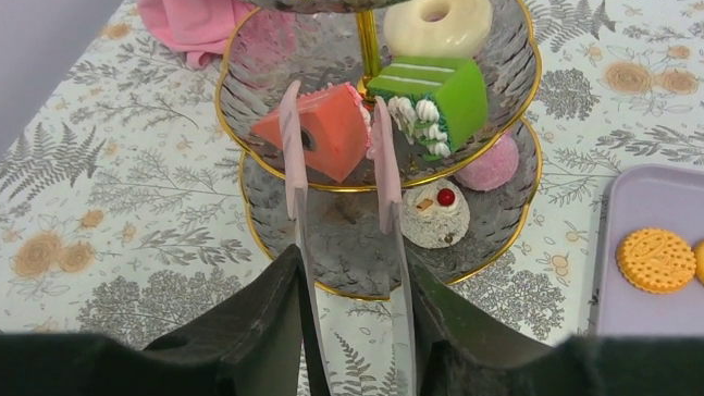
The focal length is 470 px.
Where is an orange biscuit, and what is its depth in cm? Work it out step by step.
Position in the image: (656, 260)
Opposite edges: (656, 229), (656, 293)
Size in the image = 293 − 229 = 64 px
Physical size ≈ 4.7 cm
Distance from the camera = focal length × physical size / size in the image = 470 × 4.7 / 64 = 34.5 cm
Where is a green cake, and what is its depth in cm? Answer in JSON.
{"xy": [429, 88], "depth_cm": 24.5}
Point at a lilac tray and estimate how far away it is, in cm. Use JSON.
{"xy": [698, 205], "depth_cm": 35.1}
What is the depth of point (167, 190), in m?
0.44
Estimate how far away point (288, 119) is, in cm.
15.7
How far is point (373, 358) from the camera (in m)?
0.33
